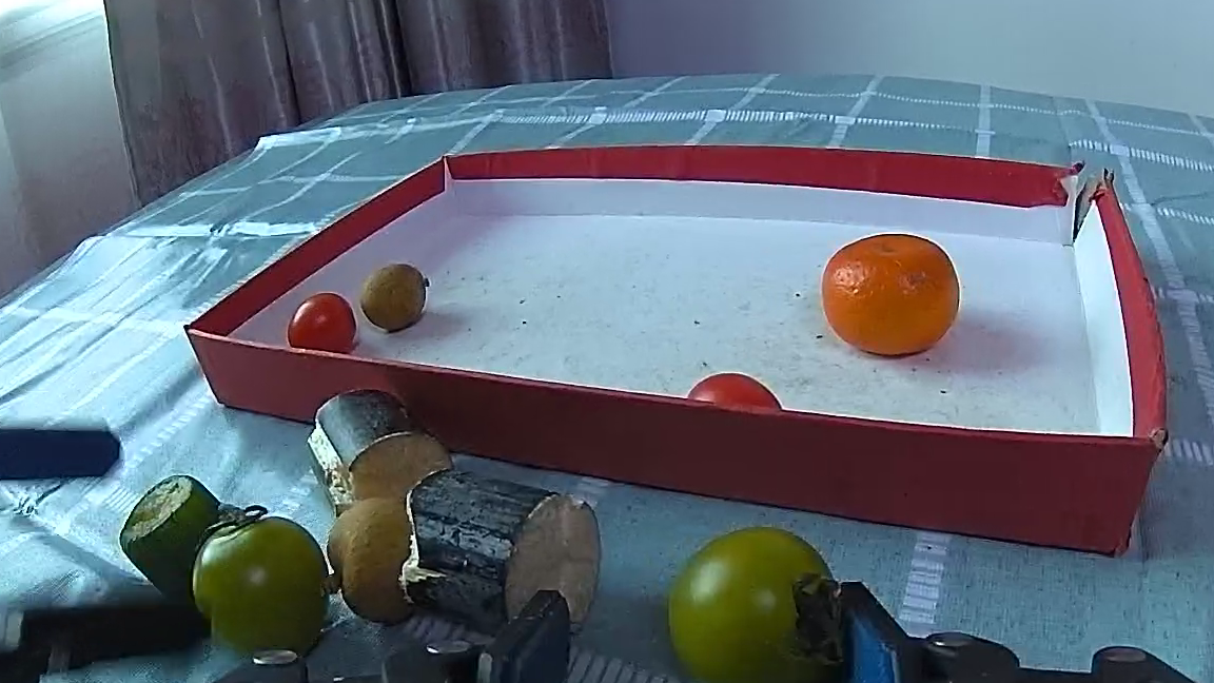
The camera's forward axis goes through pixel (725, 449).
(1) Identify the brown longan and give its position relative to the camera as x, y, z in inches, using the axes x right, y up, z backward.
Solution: (-4.8, 1.9, -11.3)
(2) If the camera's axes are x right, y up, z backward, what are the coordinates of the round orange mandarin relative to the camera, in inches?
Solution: (2.3, 1.6, -9.4)
